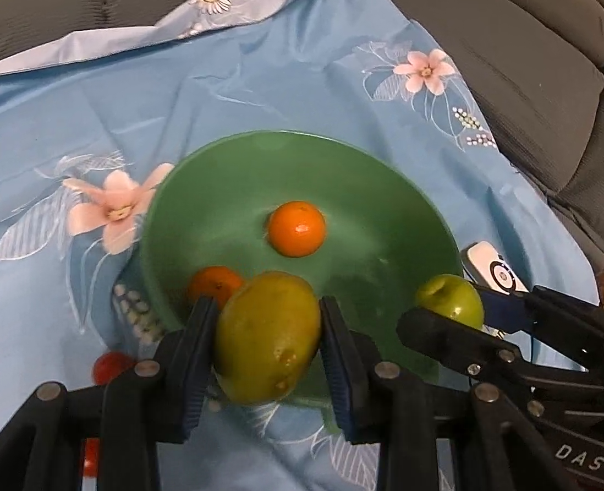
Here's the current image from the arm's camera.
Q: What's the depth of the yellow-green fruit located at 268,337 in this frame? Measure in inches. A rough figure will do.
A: About 4 inches.
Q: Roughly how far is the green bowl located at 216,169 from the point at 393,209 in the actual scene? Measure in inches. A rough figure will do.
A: About 6 inches.
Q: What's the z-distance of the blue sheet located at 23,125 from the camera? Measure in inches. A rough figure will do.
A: About 11 inches.
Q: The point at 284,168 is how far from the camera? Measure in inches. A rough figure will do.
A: About 11 inches.
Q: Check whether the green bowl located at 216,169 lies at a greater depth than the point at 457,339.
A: Yes.
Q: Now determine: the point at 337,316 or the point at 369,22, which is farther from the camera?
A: The point at 369,22.
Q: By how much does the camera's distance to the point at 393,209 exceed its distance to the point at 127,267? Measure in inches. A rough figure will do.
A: About 3 inches.
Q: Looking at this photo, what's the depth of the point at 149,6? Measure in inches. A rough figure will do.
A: About 15 inches.
